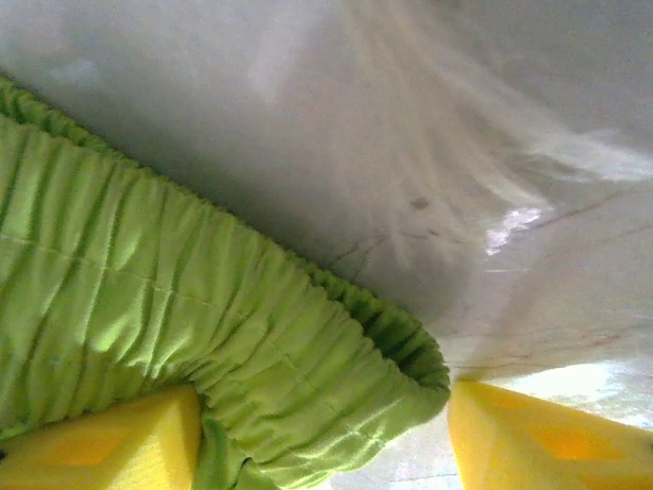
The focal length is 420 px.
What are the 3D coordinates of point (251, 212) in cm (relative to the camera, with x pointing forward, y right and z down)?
(7.5, -1.3, -0.6)

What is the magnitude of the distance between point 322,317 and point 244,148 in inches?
1.21

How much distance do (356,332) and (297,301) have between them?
0.039ft

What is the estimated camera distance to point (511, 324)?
7.1cm

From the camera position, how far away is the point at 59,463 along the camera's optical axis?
2.37 inches

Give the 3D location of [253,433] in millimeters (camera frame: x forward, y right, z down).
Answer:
(79, -14, 36)

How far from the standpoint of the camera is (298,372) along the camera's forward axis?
0.239 ft

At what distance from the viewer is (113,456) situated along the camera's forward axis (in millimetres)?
61

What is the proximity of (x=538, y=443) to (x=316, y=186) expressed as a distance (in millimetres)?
53

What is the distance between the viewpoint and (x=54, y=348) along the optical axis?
6.5cm

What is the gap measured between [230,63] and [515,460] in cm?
7.1

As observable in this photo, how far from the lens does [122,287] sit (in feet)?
0.216

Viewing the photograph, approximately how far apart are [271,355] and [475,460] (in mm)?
44

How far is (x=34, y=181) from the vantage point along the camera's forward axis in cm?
6.2

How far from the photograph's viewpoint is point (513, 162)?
5.1 cm

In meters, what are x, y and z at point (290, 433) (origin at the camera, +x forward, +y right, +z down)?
(0.076, -0.007, 0.034)

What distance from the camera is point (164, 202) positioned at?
0.068m
